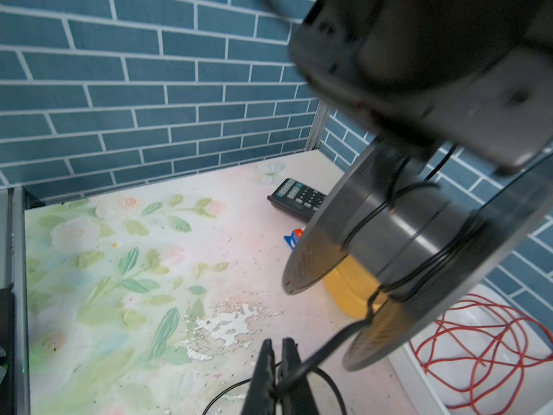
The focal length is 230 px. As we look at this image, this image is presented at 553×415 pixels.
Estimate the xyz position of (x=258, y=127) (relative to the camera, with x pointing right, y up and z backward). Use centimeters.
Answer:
(-5.1, 20.6, -65.5)

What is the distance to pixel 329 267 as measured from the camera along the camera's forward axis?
0.198 m

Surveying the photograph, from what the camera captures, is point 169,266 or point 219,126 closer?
point 169,266

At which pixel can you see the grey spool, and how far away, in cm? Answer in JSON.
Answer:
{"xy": [405, 230], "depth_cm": 15.4}

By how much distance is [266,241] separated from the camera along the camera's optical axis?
0.461m

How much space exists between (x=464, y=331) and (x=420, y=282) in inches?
15.34

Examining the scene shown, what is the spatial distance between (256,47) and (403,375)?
0.617 m

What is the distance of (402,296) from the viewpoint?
6.30 inches

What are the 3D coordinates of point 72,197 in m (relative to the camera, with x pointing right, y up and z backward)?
(-0.425, 0.018, -0.484)

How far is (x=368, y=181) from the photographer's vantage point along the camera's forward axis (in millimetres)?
151

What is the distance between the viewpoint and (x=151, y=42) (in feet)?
1.333

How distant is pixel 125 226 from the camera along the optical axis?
41.5cm

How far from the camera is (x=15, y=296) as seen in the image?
0.304 meters

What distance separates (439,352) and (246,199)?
1.445ft

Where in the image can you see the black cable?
(330, 343)

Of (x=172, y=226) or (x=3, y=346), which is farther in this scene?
(x=172, y=226)

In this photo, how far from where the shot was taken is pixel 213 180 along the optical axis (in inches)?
21.79

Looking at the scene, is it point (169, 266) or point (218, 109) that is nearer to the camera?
point (169, 266)

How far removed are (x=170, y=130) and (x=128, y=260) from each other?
0.278 meters
